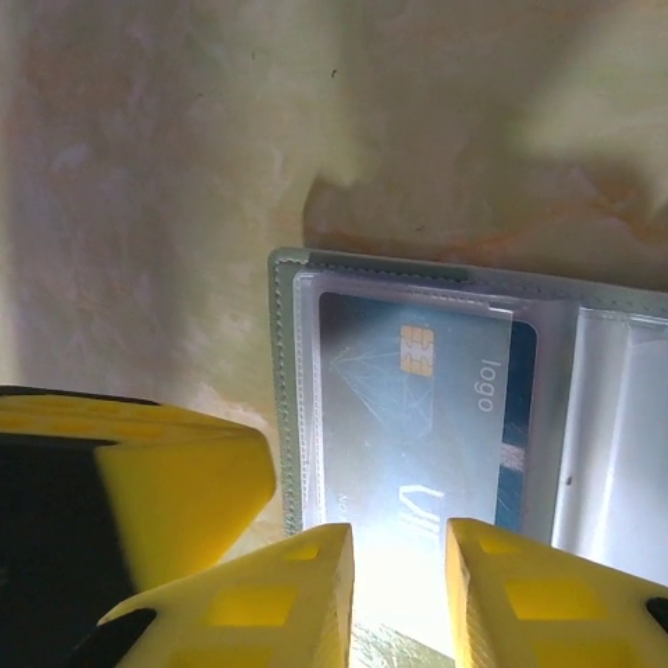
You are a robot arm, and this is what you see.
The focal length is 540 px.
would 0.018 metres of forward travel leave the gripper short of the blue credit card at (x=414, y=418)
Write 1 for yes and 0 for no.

1

